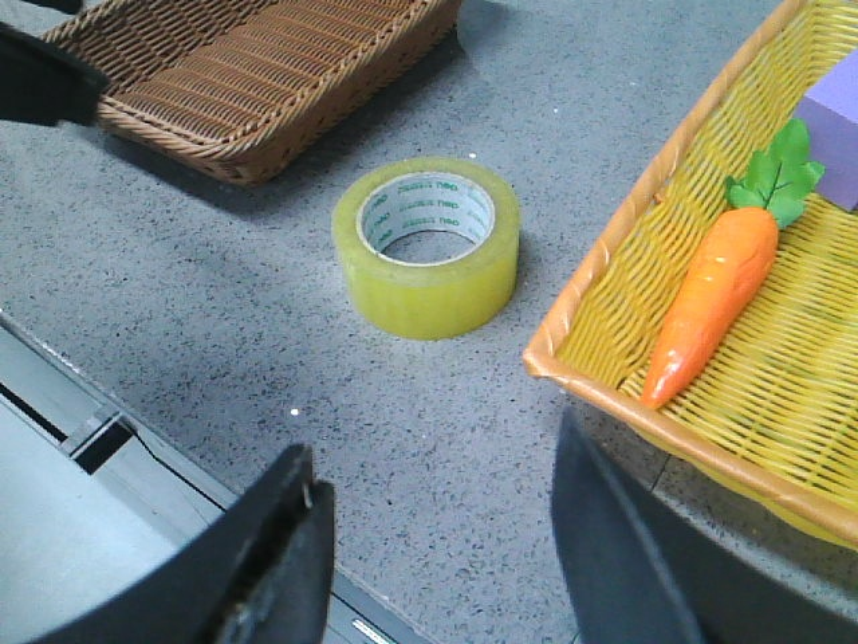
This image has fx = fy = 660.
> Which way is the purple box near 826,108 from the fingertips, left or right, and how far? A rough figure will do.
right: 22 centimetres
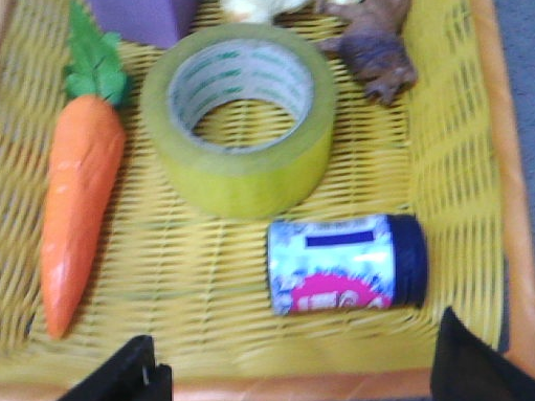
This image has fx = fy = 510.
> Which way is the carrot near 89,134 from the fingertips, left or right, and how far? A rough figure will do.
left: 12 centimetres
